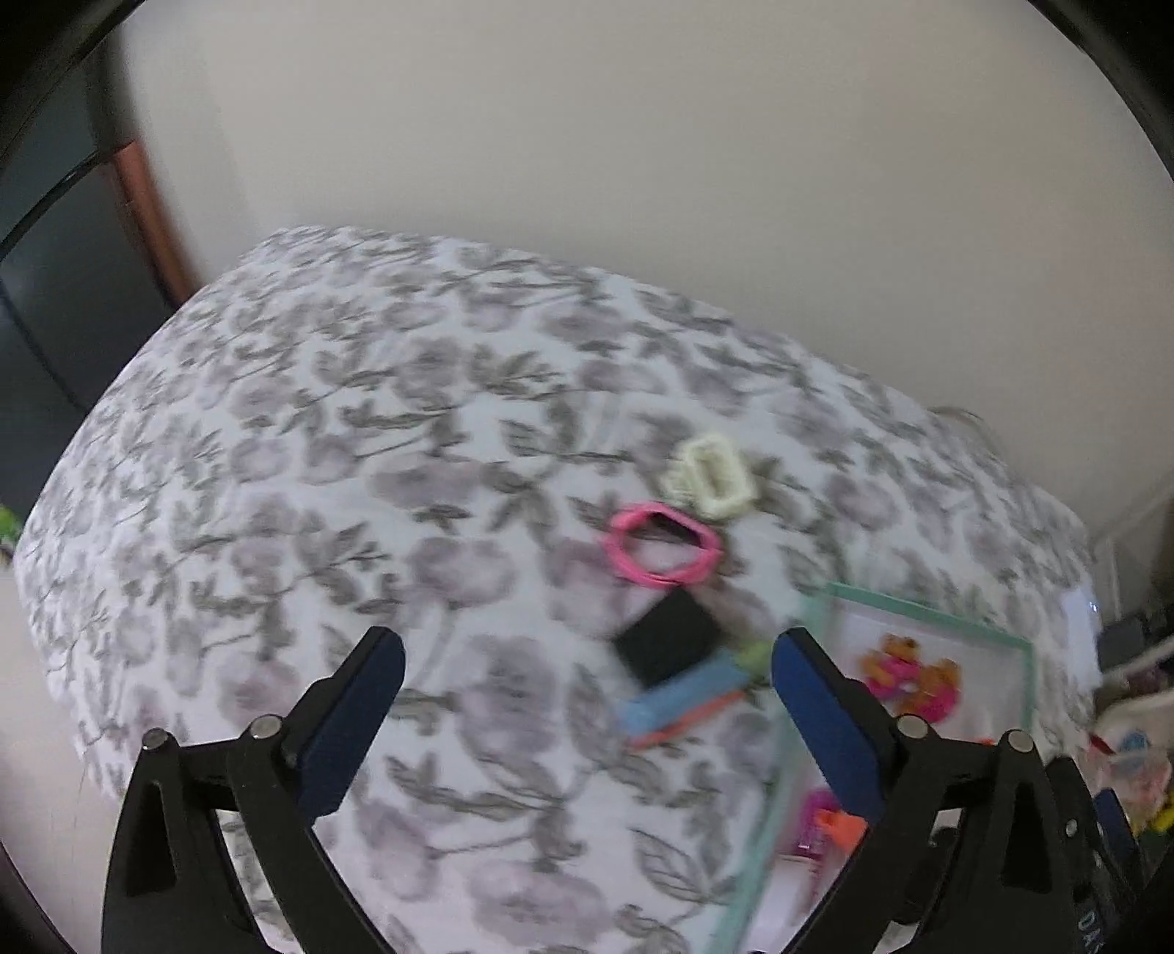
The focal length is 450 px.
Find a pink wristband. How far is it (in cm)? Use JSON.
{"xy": [625, 521], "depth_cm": 26.9}
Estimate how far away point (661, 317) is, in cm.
38.3
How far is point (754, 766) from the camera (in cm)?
21.2
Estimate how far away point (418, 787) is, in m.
0.199
